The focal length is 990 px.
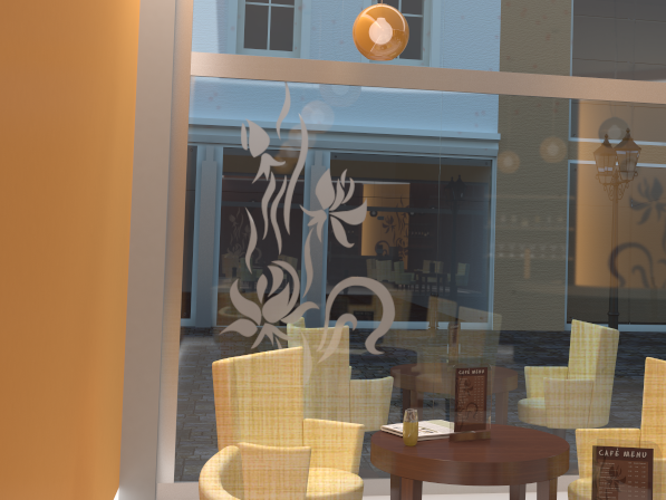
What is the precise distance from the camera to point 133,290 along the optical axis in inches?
231

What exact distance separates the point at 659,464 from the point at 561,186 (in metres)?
3.74

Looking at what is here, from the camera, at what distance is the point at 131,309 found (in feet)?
19.2

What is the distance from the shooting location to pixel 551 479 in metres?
4.05

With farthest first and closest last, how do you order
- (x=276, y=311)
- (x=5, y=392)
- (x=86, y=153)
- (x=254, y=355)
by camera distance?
1. (x=276, y=311)
2. (x=254, y=355)
3. (x=86, y=153)
4. (x=5, y=392)

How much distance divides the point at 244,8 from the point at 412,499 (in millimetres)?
3264

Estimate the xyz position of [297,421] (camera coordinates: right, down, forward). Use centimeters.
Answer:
(-17, 82, 484)

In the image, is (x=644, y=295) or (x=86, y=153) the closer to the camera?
(x=86, y=153)

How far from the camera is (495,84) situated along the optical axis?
20.2 feet

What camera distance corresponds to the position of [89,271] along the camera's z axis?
421 cm

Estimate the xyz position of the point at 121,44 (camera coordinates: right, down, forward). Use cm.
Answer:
(-104, -102, 497)

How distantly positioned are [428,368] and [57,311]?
3140 millimetres

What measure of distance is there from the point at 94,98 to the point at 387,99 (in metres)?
2.41

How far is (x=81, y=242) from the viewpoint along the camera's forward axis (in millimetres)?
3942

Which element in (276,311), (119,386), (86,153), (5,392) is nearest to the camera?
(5,392)

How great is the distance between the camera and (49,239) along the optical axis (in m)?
3.23

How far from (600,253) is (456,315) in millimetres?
1025

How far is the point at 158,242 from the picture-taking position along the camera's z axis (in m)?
5.88

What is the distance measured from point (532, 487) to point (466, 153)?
7.01 ft

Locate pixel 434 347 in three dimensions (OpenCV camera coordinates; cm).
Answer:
(63, 60, 614)

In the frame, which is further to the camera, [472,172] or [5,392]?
[472,172]

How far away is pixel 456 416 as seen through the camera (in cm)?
434

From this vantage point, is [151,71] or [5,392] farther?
[151,71]
